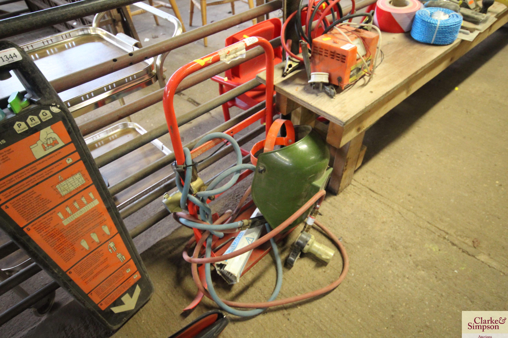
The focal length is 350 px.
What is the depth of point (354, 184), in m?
1.581
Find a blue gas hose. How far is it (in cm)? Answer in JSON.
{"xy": [210, 188], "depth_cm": 112.1}
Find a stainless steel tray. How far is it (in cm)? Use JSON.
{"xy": [128, 159], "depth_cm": 177.7}
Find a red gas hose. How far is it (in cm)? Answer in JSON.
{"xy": [286, 299], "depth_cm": 117.4}
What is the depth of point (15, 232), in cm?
77.9
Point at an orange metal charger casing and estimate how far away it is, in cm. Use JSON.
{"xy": [342, 55], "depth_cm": 110.2}
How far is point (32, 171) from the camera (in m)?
0.759
